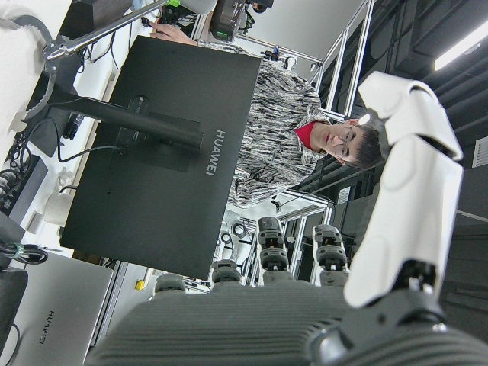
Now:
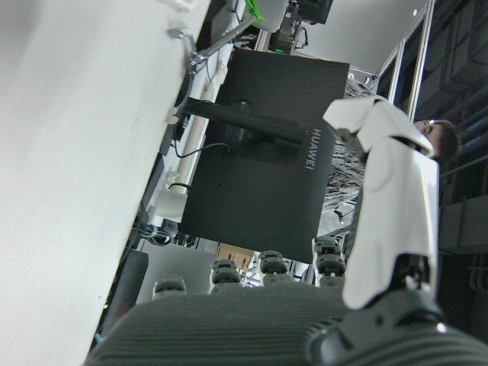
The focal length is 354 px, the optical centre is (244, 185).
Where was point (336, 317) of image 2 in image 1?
on the gripper
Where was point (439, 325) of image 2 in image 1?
on the gripper
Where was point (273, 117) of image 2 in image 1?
[173, 115]
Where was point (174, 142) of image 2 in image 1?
[65, 140]
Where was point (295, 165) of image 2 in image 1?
[195, 170]
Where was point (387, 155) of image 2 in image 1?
moved
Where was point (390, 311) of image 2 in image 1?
on the gripper
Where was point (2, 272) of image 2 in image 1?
out of view
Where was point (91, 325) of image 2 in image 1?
out of view
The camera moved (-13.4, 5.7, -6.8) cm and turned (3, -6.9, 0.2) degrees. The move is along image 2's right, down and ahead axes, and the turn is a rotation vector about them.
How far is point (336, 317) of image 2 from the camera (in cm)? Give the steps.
Match in image 1: it moves with the camera, so can't triangulate
Depth: about 10.4 cm
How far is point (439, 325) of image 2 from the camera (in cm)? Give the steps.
Match in image 1: it moves with the camera, so can't triangulate
Depth: about 8.3 cm
